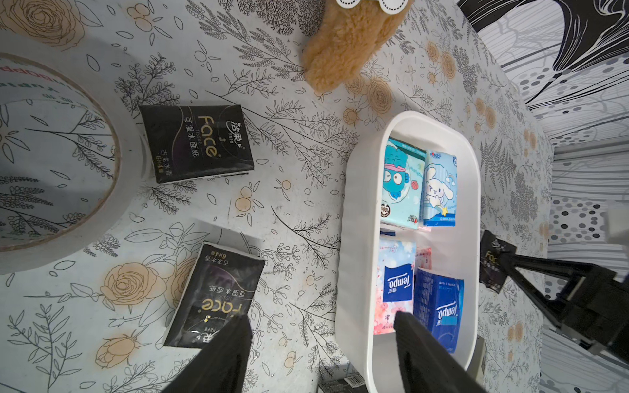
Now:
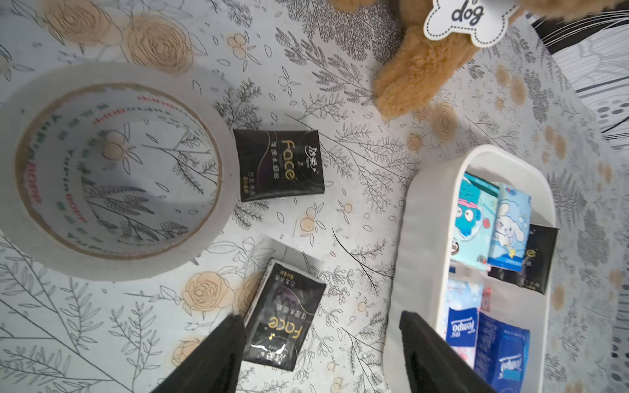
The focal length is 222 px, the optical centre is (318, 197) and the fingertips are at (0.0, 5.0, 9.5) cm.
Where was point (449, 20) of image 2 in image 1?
out of view
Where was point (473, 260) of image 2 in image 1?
[404, 220]
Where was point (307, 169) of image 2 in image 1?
[231, 145]
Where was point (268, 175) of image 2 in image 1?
[185, 153]
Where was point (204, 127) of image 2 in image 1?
[92, 100]
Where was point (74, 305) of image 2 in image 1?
out of view
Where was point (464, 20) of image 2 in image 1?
out of view
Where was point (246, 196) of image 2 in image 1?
[161, 176]
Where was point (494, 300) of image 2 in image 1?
[435, 259]
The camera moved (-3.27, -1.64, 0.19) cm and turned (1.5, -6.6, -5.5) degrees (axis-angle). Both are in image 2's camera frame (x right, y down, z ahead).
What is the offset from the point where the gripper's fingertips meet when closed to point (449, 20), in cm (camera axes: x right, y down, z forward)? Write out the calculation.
Match in image 1: out of view, so can't triangulate
Depth by eye ~ 15.4 cm
Right of the camera ~ 9.1 cm
Down from the camera ~ -11.6 cm
From the fingertips = (right, down, depth) - fingertips = (9.1, -11.6, 15.4) - (0.0, 5.0, 9.5) = (9.1, -16.6, 5.9) cm
Between the fingers? no
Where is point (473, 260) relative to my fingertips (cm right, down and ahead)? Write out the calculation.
Match in image 1: (404, 220)
Lens distortion: small
With the camera's turn undone = (404, 220) rotated by (-1.5, 6.6, 5.5) degrees = (432, 237)
Disparity in x = 432 - 473 = -41 px
Pixels from centre = 432 - 318 = 114 px
Depth = (focal length * move right - pixels from centre * move ahead) / disparity = (222 * (-3.27) - 114 * 0.19) / (-41) = (-725.94 - 21.66) / (-41) = -747.6 / (-41) = 18.2 cm
Right of the camera ~ 12.7 cm
Down from the camera ~ 4.8 cm
From the fingertips = (right, down, depth) - fingertips = (12.7, 4.8, 18.2) - (0.0, 5.0, 9.5) = (12.7, -0.2, 8.7) cm
Between the fingers? no
